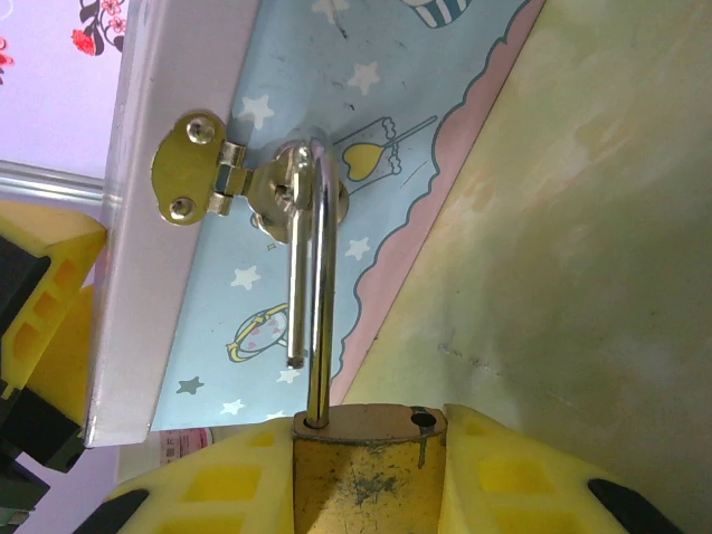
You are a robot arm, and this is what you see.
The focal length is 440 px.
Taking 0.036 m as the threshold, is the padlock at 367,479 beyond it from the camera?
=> Yes.
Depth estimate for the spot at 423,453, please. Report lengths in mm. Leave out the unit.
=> 76
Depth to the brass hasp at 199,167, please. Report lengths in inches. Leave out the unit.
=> 3.4
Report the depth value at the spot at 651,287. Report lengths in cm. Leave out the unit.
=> 7.2
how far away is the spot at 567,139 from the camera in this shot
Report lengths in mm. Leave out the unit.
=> 88
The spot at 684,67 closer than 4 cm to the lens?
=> No.
